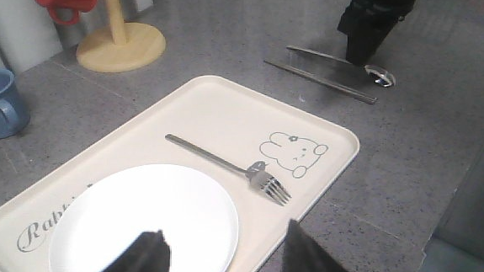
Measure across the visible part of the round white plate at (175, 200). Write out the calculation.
Physical span ≈ 18.0 cm
Edge pixels: (60, 218), (233, 253)
Span in the image = sqrt((233 - 60)^2 + (253 - 218)^2) = 177 px
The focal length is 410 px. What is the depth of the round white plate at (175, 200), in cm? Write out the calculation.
Distance = focal length * physical span / span in the image = 410 * 18.0 / 177 = 41.7 cm
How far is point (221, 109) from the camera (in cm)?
56.8
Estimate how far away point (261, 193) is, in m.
0.457
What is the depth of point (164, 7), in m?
0.822
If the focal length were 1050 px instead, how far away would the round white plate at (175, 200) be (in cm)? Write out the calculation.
Distance = focal length * physical span / span in the image = 1050 * 18.0 / 177 = 106.8 cm
